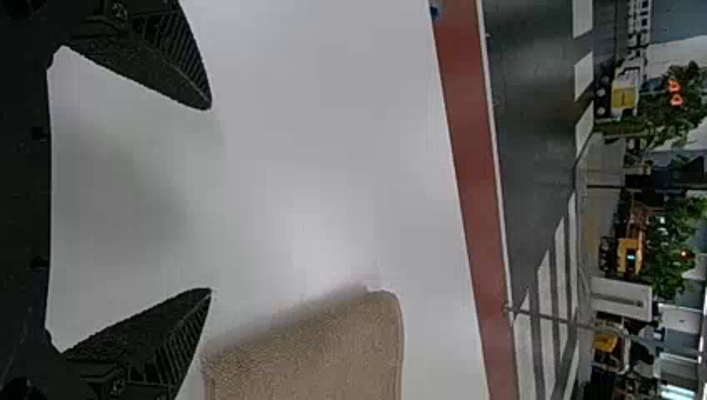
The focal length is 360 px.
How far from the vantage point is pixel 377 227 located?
35.7cm

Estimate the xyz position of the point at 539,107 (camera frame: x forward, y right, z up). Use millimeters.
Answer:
(3859, 1996, 980)

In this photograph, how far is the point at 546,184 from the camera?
422.2cm

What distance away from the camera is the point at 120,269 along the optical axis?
0.19 m

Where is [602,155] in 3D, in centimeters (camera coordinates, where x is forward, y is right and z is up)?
(718.4, 499.9, 85.9)

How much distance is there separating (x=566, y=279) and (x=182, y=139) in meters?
6.12

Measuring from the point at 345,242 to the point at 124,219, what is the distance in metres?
0.18

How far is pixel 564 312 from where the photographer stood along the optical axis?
207.53 inches

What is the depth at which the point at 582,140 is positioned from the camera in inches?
236.84

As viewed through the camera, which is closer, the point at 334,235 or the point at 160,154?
the point at 160,154

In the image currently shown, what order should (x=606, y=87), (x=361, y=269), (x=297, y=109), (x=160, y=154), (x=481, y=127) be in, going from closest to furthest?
(x=160, y=154)
(x=297, y=109)
(x=361, y=269)
(x=481, y=127)
(x=606, y=87)

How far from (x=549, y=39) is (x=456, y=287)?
15.245ft

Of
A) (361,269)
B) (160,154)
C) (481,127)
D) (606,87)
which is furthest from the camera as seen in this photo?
(606,87)

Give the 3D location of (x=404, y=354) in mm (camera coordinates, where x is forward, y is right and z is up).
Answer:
(406, 57, -176)

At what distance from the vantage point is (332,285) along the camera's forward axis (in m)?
0.31

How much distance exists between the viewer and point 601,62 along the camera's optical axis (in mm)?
7062

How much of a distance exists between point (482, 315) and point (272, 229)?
3.01m

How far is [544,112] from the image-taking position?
13.211ft

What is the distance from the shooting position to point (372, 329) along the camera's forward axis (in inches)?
13.86

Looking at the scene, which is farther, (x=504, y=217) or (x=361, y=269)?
(x=504, y=217)

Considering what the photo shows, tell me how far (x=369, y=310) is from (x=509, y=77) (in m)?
3.27

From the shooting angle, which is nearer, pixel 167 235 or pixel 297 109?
pixel 167 235

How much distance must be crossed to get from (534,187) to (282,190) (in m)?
4.07
